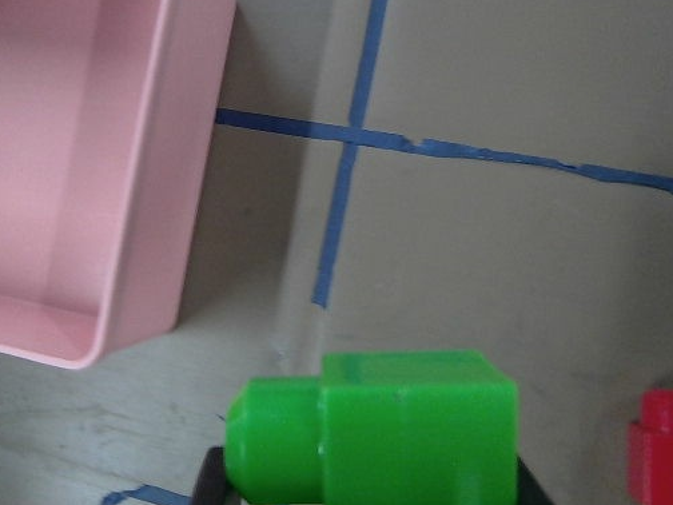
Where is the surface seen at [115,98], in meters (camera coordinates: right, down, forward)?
(-0.144, -0.100, 0.399)

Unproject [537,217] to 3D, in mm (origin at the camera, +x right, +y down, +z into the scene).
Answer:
(114, -20, 356)

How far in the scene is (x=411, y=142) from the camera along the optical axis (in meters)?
0.370

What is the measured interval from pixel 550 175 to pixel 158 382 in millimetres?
265

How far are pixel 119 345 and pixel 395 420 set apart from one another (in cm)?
21.8

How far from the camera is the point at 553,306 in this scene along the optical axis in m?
0.351

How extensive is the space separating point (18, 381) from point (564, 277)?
0.346 metres

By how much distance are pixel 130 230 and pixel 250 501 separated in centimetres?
18.8

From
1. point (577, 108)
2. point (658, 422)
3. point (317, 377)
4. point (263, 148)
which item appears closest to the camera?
point (317, 377)

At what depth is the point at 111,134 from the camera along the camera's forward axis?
397 millimetres

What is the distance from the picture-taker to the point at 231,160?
386 mm

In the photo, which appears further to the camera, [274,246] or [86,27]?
[86,27]

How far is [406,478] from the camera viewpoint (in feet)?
0.397

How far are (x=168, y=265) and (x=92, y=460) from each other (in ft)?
0.466

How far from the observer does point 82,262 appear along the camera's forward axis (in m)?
0.395

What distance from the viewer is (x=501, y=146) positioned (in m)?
0.362

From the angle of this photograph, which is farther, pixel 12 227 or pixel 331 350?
pixel 12 227

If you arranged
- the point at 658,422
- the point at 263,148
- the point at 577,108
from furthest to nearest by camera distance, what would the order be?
the point at 263,148 > the point at 577,108 > the point at 658,422

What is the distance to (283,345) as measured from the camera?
37.3 cm

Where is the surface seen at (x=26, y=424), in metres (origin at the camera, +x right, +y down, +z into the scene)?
(-0.202, 0.112, 0.396)

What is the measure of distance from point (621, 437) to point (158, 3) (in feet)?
1.245

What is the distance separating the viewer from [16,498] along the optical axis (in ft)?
1.291

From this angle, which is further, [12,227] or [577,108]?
[12,227]
